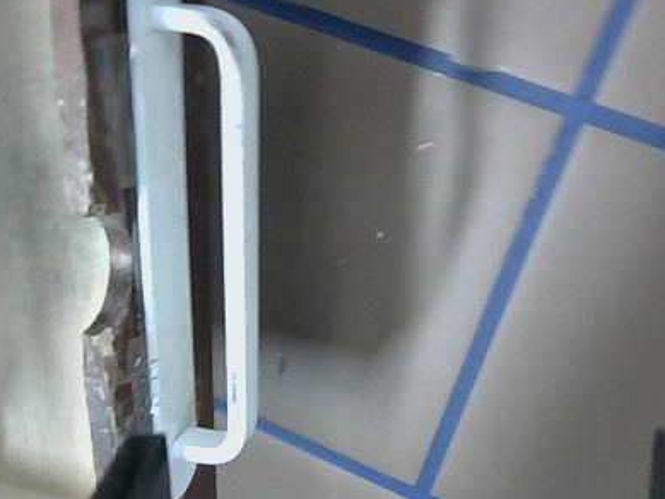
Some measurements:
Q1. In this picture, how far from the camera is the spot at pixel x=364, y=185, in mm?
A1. 409

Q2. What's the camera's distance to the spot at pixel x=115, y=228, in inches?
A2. 10.1

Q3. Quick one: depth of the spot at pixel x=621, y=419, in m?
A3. 0.400

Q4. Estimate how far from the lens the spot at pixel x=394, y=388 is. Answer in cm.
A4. 44.3

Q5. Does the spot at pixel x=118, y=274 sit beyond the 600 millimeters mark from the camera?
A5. No.

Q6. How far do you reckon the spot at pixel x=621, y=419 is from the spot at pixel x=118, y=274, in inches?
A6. 10.5

